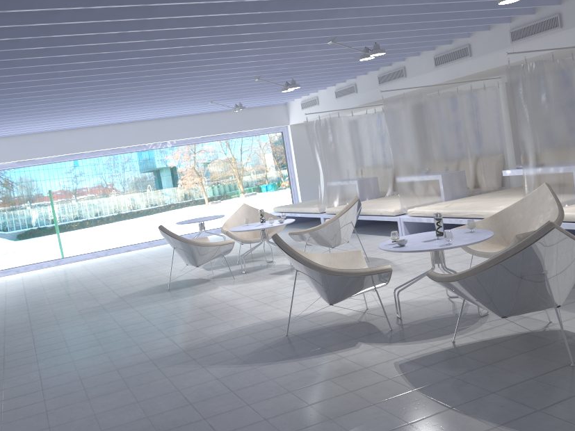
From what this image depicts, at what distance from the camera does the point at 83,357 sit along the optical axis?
189 inches

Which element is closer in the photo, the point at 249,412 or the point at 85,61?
the point at 249,412

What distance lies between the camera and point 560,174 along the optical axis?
6332 millimetres

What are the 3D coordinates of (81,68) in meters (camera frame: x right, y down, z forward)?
(-2.01, -1.43, 5.90)

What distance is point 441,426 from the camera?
2.80 m

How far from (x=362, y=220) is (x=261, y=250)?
212cm

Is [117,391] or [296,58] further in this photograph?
[296,58]

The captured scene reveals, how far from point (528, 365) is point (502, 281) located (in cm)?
46

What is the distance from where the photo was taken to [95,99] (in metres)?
8.31

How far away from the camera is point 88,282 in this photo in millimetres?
8647

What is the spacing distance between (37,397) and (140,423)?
1.07 m

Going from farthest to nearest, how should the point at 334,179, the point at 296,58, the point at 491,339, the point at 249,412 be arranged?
the point at 334,179, the point at 296,58, the point at 491,339, the point at 249,412

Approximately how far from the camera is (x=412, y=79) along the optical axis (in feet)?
29.7

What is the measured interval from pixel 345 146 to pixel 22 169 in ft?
22.2

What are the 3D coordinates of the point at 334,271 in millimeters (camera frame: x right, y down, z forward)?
(311, 375, 4163)

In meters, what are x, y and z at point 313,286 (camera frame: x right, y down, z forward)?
(0.19, 0.51, 4.43)

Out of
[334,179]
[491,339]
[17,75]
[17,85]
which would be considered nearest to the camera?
[491,339]

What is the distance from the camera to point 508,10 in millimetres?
6759

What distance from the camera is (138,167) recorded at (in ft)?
44.2

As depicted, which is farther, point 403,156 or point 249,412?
point 403,156

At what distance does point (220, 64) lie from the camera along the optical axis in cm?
722

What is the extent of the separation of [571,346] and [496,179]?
5.70 m

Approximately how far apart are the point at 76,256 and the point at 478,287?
9.40m
